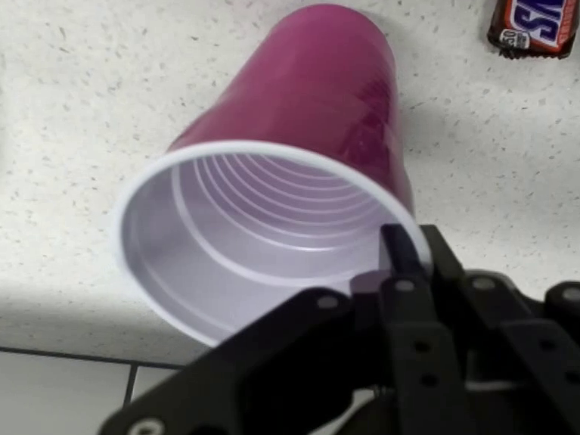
> Q: distance between pixel (418,200) and the purple cup at (322,79)?
16.6cm.
> What's the spatial distance between pixel (393,334) and pixel (27,175)?
26.4cm.
> Please estimate how far pixel (121,1) lies from pixel (121,338).
26.3cm.
> Pixel (567,32) from pixel (48,163), distance?
25.7cm.
> In terms of distance from the camera, does pixel (48,163) exceed the purple cup at (322,79)? Answer yes or no.
Yes.
> the depth at pixel (393,334)?
9.8cm.
> For this photo, is pixel (418,200) or pixel (567,32) closer to the camera?
Pixel (567,32).
